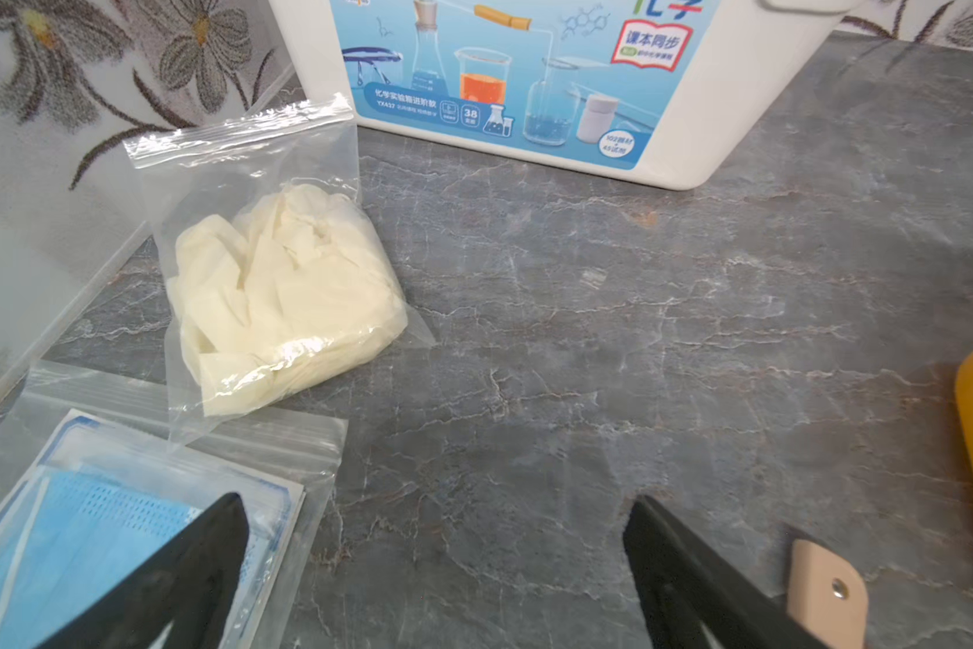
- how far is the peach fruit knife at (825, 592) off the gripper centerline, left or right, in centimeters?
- From here, 14.6cm right.
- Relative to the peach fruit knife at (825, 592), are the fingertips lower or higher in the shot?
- In the shot, the fingertips appear higher than the peach fruit knife at (825, 592).
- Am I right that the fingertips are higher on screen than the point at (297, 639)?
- Yes.
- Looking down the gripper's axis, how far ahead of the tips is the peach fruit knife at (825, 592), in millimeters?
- It's 20mm.
